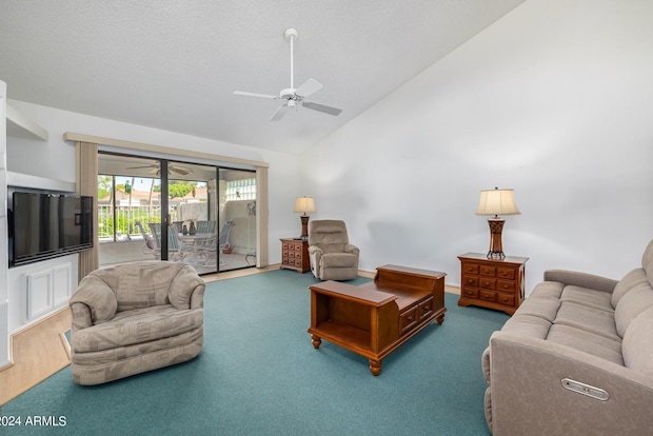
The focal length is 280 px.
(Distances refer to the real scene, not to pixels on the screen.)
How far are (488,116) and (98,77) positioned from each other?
4.90 m

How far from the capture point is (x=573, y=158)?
327 cm

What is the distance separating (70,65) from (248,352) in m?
3.50

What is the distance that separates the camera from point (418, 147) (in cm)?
457

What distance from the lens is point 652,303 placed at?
1533mm

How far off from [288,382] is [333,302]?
83 cm

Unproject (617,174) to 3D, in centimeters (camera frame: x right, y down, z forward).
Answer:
(318, -48, 303)

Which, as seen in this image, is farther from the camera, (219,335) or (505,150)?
(505,150)

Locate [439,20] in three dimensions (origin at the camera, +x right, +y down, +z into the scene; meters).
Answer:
(1.41, -2.45, 3.47)

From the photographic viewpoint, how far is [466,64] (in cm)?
404

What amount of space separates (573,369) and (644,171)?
3.09 m

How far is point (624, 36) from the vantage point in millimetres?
2981

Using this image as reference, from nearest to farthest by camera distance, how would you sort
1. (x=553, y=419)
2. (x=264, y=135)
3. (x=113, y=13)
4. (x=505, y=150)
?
(x=553, y=419) < (x=113, y=13) < (x=505, y=150) < (x=264, y=135)

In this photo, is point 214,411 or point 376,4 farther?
point 376,4

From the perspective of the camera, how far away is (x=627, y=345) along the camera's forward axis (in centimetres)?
137

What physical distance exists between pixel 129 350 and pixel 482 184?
14.2 feet

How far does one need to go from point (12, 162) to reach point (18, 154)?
4.7 inches

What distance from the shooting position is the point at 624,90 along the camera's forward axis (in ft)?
9.82

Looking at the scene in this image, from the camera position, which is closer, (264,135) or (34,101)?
(34,101)

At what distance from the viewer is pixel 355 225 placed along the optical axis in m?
5.60

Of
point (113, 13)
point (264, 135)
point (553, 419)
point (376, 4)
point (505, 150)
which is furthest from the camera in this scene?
point (264, 135)

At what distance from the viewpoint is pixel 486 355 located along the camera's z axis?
4.89 feet

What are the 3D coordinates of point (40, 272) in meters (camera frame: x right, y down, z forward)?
(-3.13, 0.59, 3.13)
